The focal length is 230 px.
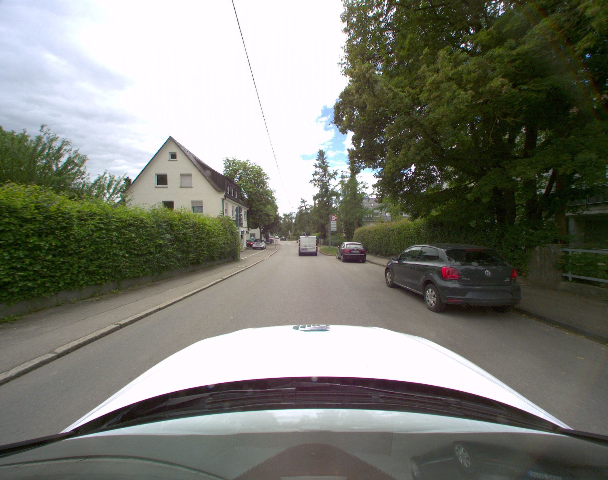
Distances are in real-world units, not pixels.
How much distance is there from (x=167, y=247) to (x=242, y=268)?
4.42 metres

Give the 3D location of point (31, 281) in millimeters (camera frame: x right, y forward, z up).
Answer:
(-5521, 4541, -837)

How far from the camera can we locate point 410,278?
5894 millimetres

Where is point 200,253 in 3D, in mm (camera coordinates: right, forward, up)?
(-5324, 11230, -712)

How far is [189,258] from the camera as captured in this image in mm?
10194

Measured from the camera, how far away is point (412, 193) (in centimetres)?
1015

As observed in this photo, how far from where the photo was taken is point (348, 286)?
727 centimetres

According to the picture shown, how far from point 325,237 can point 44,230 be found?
51.6 m

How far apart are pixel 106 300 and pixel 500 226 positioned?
11585mm

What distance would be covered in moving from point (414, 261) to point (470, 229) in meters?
4.58

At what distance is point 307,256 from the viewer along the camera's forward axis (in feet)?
70.5

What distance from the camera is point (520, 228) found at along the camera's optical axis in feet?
22.0

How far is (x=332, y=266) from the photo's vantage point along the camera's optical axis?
1307 centimetres

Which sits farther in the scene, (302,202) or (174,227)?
(302,202)

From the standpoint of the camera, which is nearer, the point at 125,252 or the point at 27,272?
the point at 27,272

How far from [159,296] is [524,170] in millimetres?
9479

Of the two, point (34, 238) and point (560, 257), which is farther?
point (560, 257)

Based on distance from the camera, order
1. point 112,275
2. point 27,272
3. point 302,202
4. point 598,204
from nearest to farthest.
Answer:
1. point 27,272
2. point 112,275
3. point 598,204
4. point 302,202

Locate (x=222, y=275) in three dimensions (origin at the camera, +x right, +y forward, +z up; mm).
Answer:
(-3873, 10223, -1619)

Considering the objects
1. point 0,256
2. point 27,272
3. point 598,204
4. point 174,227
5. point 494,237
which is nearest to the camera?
point 0,256

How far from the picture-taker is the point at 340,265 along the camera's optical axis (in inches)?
530

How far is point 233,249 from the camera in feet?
51.9

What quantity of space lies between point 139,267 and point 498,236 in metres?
11.8
